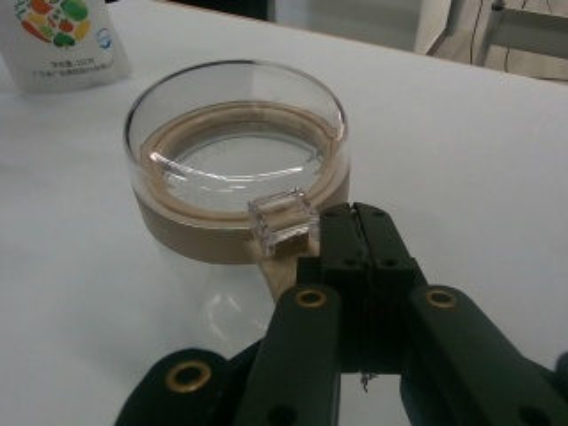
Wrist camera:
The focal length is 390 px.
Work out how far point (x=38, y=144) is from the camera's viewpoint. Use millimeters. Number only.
323
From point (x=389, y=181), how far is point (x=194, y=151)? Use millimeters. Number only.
162
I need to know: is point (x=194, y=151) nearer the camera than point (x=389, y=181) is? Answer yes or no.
yes
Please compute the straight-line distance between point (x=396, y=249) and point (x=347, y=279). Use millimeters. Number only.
15
